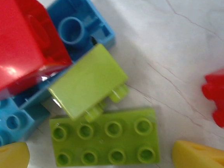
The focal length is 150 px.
1. L/R offset to the big red block @ (9, 48) from the tips?
left 1.1in
2. Needed: the hand-frame displacement taking the fingertips to the lime green two-by-four brick @ (105, 142).
right 0.1in, up 0.3in, back 0.0in
